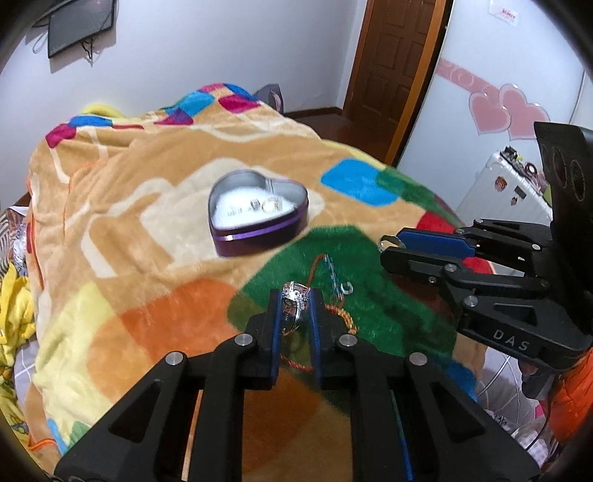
[request] How far back from the lens is the wooden door @ (392,62) (millimeters)? Return JSON.
[reply] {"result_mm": 1305}
[request] i need the depth for the open purple heart-shaped tin @ (259,237)
Answer in millimeters. Return JSON.
[reply] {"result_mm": 193}
[request] Would you say the spot at pixel (445,266) or the multicoloured fleece blanket @ (148,207) is farther from the camera? Return JSON.
[reply] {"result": "multicoloured fleece blanket @ (148,207)"}
[request] Next, the distance between the open purple heart-shaped tin @ (259,237) and the spot at pixel (380,73). Answer in millimeters. Return JSON.
[reply] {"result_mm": 2014}
[request] Depth estimate for the spot at pixel (422,87), please. Answer in millimeters. Return JSON.
[reply] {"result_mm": 800}
[request] What distance separates the spot at pixel (192,190) from the camera (millimeters)? Return JSON.
[reply] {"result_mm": 254}
[request] Find which of the spot at pixel (380,73) and the spot at pixel (393,322) lies farther from the camera. Return JSON.
[reply] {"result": "spot at pixel (380,73)"}
